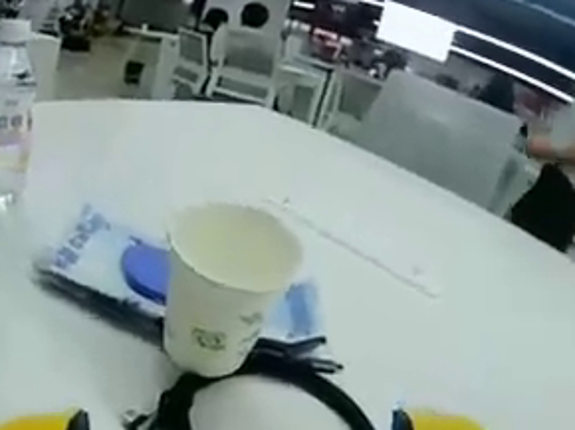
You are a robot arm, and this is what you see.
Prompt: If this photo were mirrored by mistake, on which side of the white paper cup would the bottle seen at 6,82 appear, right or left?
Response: right

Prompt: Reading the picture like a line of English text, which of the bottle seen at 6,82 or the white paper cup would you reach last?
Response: the white paper cup

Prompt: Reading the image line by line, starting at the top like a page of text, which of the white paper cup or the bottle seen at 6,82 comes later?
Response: the white paper cup

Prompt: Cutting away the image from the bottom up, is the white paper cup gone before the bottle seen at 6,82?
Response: yes

